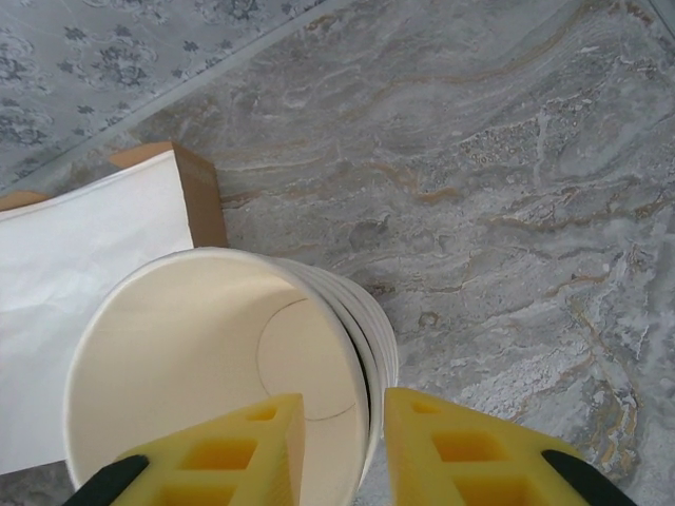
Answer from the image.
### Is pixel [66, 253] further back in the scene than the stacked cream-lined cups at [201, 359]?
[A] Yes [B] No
[A] Yes

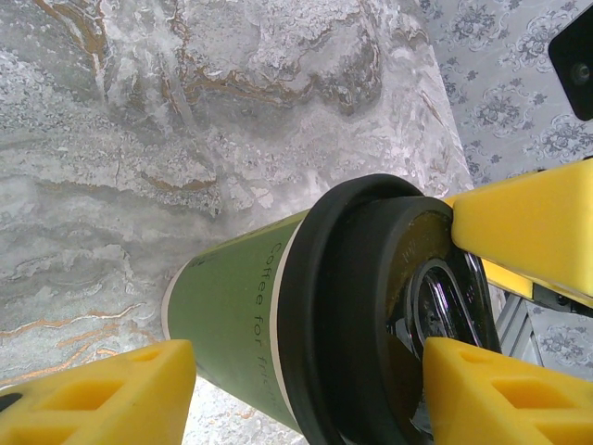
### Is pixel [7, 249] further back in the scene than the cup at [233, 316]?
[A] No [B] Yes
[B] Yes

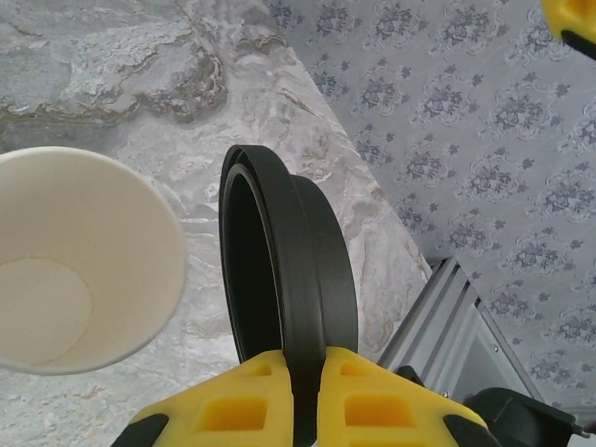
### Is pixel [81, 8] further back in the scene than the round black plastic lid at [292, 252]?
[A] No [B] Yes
[B] Yes

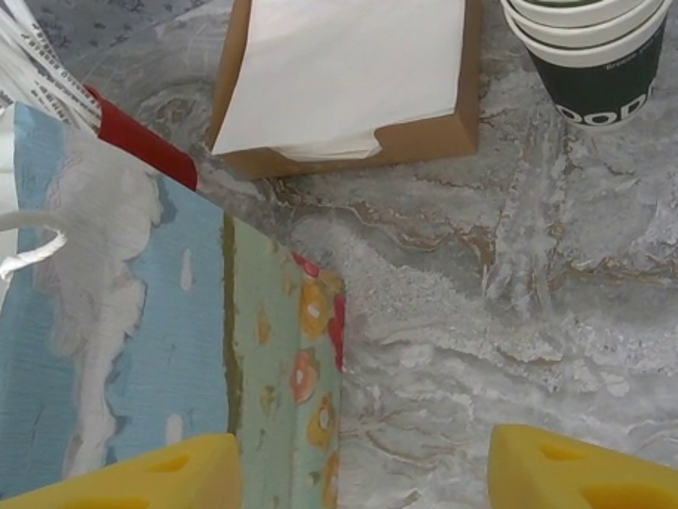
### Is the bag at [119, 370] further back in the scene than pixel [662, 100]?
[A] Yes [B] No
[B] No

